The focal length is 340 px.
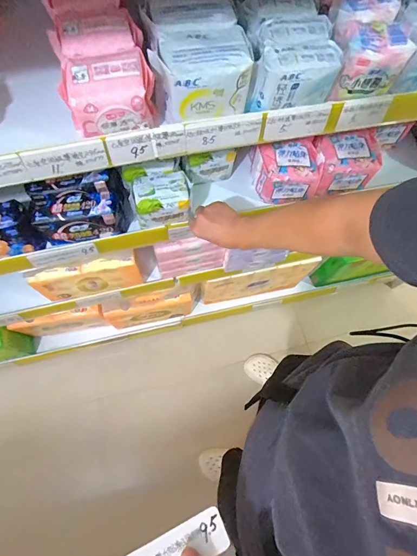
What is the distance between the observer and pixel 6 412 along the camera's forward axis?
1872 millimetres

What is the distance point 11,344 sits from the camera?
3.529 ft

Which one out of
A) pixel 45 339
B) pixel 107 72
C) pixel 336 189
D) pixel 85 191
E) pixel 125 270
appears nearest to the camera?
pixel 107 72

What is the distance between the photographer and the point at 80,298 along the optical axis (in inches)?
35.45

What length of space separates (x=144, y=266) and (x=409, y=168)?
2.187 ft

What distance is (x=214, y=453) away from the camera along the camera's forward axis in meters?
1.188

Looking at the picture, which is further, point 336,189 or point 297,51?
point 336,189

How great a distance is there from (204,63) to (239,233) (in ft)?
0.752

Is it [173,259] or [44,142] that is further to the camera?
[173,259]

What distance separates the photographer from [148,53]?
0.372 m

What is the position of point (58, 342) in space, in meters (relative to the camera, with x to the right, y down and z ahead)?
(-0.527, 0.228, 1.211)

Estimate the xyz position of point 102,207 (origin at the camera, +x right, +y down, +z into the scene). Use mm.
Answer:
(-176, -116, 570)

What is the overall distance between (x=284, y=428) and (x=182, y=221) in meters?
0.411

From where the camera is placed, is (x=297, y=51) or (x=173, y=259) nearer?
(x=297, y=51)

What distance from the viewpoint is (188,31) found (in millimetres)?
379

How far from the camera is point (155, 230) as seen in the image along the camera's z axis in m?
0.642

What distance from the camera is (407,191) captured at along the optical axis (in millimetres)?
291

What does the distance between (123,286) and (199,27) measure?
0.628 metres

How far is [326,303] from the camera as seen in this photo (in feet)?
4.275

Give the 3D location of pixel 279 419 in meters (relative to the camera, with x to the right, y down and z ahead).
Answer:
(0.079, 0.157, 0.380)

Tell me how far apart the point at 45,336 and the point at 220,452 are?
71.9 centimetres

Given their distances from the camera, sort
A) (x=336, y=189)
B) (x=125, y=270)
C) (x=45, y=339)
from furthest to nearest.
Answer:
(x=45, y=339)
(x=125, y=270)
(x=336, y=189)

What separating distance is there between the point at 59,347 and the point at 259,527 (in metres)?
1.036
